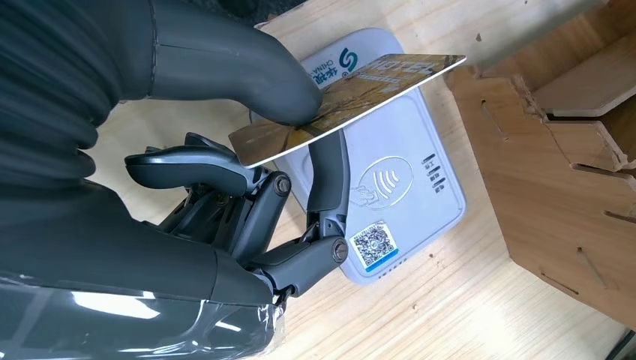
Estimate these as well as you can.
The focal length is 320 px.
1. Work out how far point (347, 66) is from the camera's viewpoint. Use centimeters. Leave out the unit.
15.6
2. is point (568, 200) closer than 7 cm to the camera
No.
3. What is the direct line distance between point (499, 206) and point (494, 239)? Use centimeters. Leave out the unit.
3.1
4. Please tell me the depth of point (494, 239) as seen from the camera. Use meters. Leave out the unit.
0.234
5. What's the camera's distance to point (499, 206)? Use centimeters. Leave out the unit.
21.8
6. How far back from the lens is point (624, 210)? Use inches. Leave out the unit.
5.4
